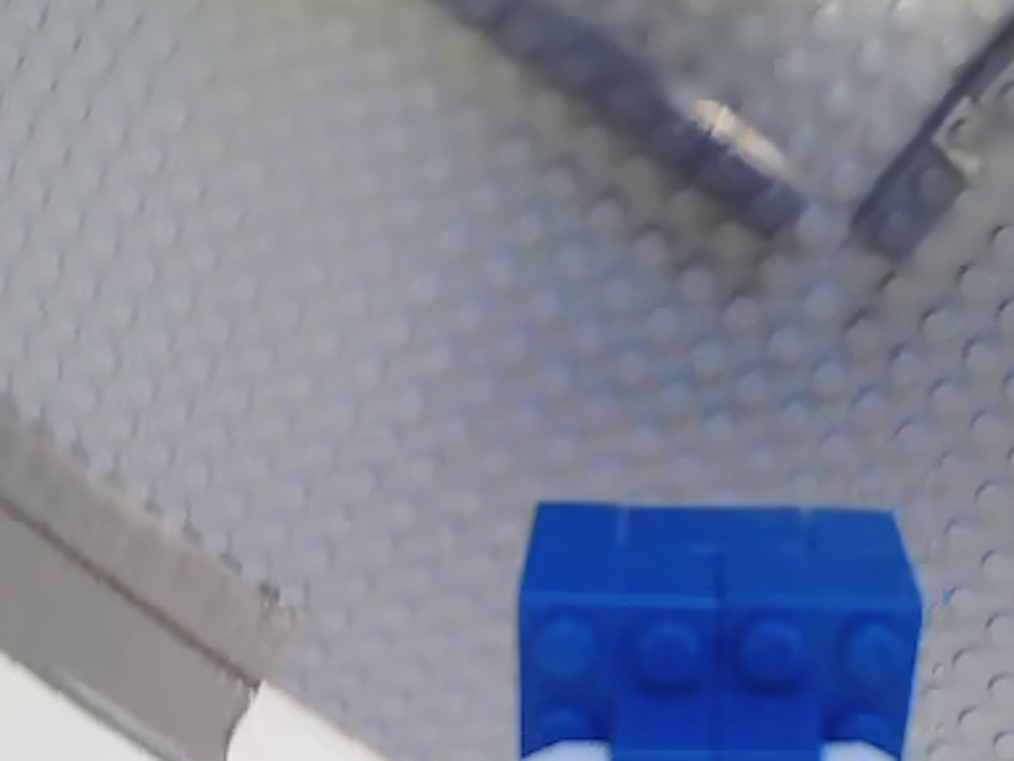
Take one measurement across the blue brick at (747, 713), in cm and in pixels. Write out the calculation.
Real size ~ 3.4 cm
Endpoints: (519, 707), (908, 718)
Apparent size = sqrt((908 - 519)**2 + (718 - 707)**2) = 389 px
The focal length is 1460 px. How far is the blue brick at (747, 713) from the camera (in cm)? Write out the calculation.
Depth = focal length * real size / apparent size = 1460 * 3.4 / 389 = 12.8 cm
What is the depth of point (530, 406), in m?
0.218
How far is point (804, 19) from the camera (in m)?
0.190
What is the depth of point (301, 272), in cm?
20.9
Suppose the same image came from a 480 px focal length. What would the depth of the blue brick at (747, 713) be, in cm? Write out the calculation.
Depth = focal length * real size / apparent size = 480 * 3.4 / 389 = 4.2 cm
